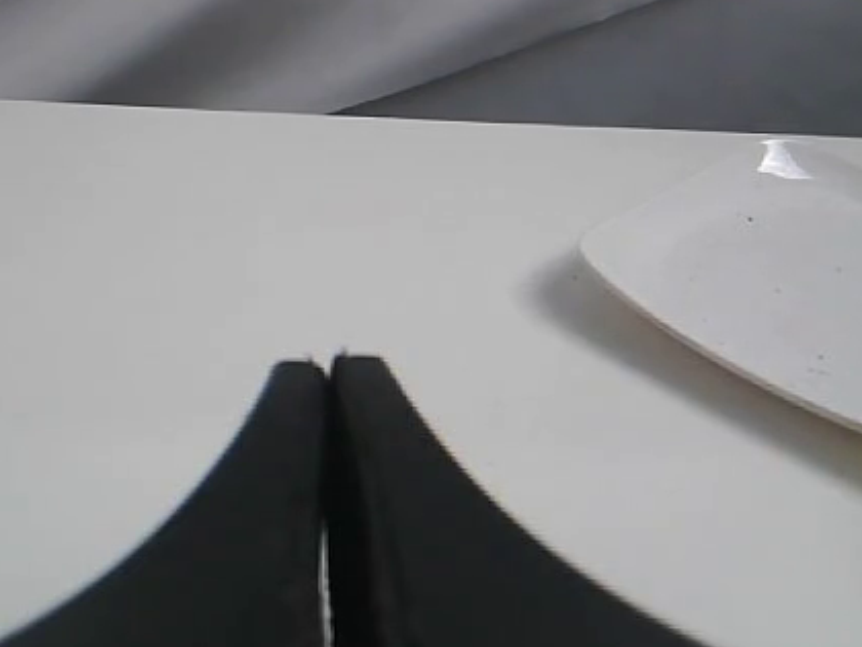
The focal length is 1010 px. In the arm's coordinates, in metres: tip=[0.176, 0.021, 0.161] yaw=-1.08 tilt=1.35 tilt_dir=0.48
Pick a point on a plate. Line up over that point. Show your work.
Plate: pixel (813, 274)
Going straight down, the gripper lands: below the picture
Offset right in the picture ≈ 0.241 m
Offset up in the picture ≈ 0.309 m
Picture right, in the arm's axes = (cos(yaw), sin(yaw)) = (cos(-1.08), sin(-1.08)) = (0.471, -0.882)
Picture up, in the arm's axes = (-sin(yaw), cos(yaw)) = (0.882, 0.471)
Move = offset right × picture right + offset up × picture up = 0.241 × (0.471, -0.882) + 0.309 × (0.882, 0.471) = (0.386, -0.067) m
New position = tip + move = (0.176, 0.021) + (0.386, -0.067) = (0.562, -0.046) m
Length of the move = √(0.386² + (-0.067)²) = 0.392 m
Lined up before moving (within 0.02 m)? 0.392 ≥ 0.02, so no
